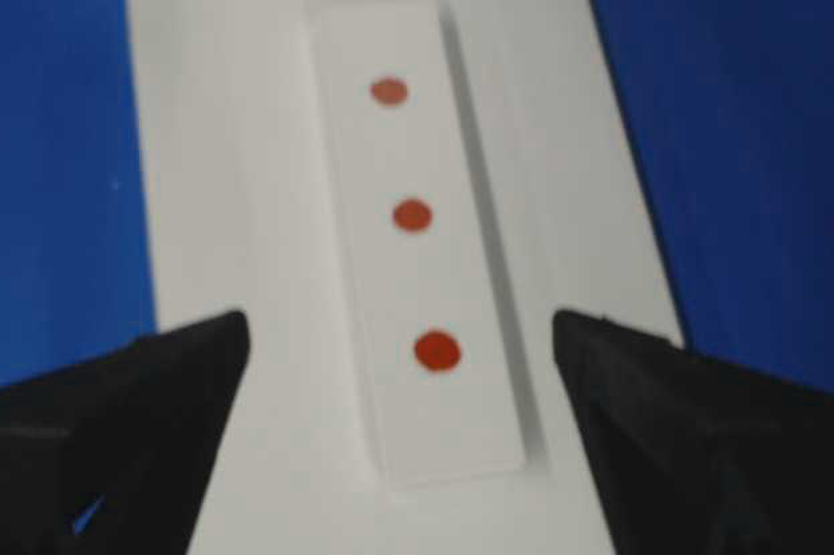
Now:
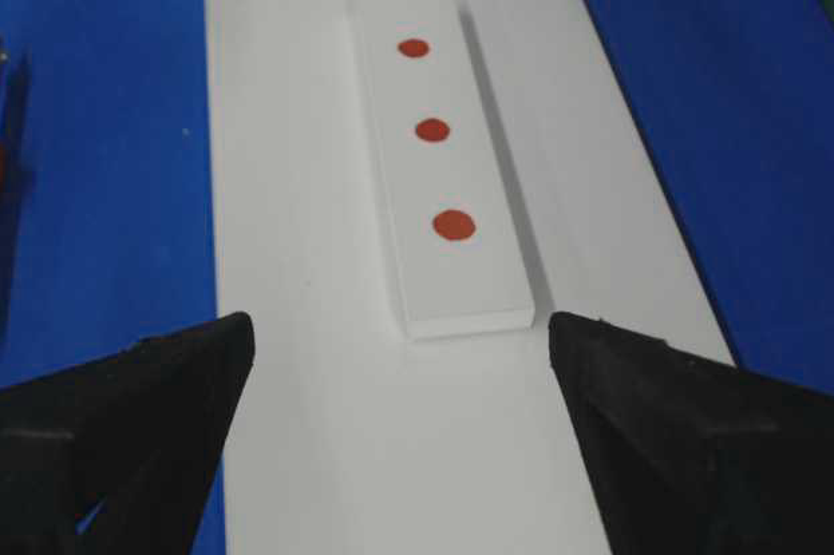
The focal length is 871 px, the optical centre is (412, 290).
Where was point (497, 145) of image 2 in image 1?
[483, 213]
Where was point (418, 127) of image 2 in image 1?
[396, 211]
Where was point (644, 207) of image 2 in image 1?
[645, 304]
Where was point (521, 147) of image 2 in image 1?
[510, 218]
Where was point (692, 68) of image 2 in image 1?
[705, 106]
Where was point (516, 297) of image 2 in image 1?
[506, 450]
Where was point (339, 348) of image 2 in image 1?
[308, 490]
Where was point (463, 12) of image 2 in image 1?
[446, 19]
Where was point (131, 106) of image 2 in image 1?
[47, 146]
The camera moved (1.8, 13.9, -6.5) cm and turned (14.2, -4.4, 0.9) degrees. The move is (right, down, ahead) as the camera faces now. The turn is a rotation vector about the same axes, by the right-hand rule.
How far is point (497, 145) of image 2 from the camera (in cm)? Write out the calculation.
In image 1: (483, 213)
Lens distortion: small
Corrected for the turn = (483, 213) rotated by (-14.2, 4.4, -0.9) degrees = (553, 429)
Shift in y = 429 − 145 = 284 px
Pixels from centre = 429 − 290 = 139 px
Depth = (focal length × move down − pixels from centre × move ahead) ÷ shift = (871 × 13.9 − 139 × (-6.5)) ÷ 284 = (12106.9 − (-903.5)) ÷ 284 = 13010.4 ÷ 284 = 45.8 cm
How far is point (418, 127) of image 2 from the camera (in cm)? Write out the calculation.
In image 1: (396, 211)
Lens distortion: small
Corrected for the turn = (396, 211) rotated by (-14.2, 4.4, -0.9) degrees = (464, 428)
Shift in y = 428 − 127 = 301 px
Pixels from centre = 428 − 290 = 138 px
Depth = (focal length × move down − pixels from centre × move ahead) ÷ shift = (871 × 13.9 − 138 × (-6.5)) ÷ 301 = (12106.9 − (-897)) ÷ 301 = 13003.9 ÷ 301 = 43.2 cm
